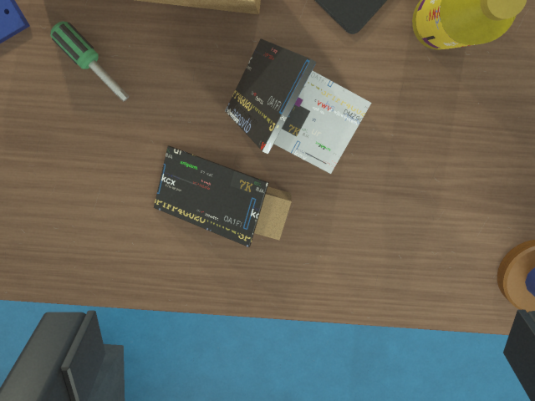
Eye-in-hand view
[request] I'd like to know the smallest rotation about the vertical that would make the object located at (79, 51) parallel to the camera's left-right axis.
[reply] 48°.
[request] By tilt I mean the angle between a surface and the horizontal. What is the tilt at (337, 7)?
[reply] 0°.
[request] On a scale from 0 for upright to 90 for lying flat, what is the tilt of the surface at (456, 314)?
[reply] 90°.
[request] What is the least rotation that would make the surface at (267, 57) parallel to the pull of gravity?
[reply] 23°.
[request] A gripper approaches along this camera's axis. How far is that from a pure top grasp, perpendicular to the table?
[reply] 15°.
